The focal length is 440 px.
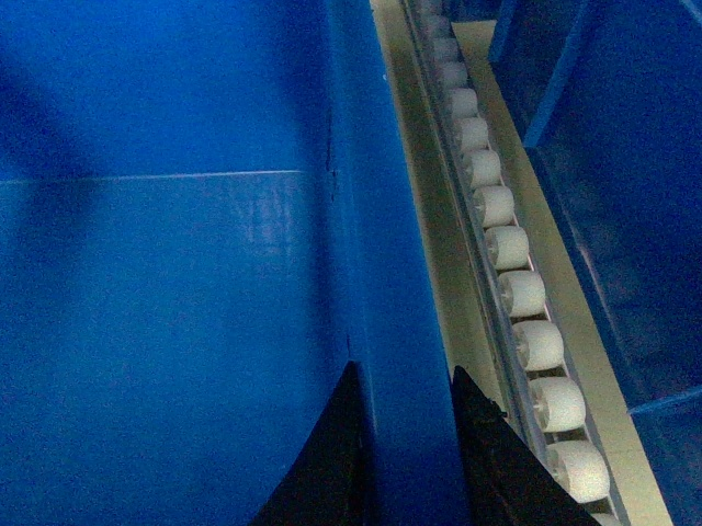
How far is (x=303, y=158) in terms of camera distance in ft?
0.943

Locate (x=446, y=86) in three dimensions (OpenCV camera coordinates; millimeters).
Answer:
(81, -171, 398)

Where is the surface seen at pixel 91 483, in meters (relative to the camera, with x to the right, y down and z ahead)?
(-0.132, 0.104, 0.217)

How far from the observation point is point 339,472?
0.068 metres

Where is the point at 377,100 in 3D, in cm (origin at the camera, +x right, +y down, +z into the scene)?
(0.5, -4.5, 11.3)

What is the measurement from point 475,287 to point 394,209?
229mm

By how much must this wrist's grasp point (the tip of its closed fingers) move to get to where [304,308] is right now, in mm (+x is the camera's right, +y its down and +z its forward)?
(-40, -2, 158)

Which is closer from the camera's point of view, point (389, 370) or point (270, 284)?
point (389, 370)

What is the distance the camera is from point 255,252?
27.4 cm

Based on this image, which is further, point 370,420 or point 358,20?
point 358,20

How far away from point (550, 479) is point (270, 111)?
0.225 m

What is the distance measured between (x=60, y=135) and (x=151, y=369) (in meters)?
0.160

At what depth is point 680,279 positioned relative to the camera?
21.8 cm

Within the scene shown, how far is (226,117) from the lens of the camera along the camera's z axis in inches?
9.67

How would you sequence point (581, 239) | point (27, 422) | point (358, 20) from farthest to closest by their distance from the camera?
1. point (581, 239)
2. point (27, 422)
3. point (358, 20)

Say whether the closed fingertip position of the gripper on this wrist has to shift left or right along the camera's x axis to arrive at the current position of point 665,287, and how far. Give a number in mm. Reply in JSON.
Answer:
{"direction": "right", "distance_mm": 154}

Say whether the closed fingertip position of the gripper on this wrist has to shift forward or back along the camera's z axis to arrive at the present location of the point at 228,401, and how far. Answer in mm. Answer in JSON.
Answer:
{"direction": "forward", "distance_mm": 131}

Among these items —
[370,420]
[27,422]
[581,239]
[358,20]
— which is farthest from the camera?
[581,239]

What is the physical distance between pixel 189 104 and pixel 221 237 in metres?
0.079

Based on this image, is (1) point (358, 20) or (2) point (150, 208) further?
(2) point (150, 208)

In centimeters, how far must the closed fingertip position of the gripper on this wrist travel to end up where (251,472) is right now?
15.8

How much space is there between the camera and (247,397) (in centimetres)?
23.4

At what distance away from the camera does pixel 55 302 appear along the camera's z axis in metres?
0.259

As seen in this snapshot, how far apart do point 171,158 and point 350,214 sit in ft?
0.728

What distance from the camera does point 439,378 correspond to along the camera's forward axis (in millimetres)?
79

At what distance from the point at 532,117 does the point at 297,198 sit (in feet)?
0.679

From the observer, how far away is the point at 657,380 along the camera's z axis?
250 millimetres
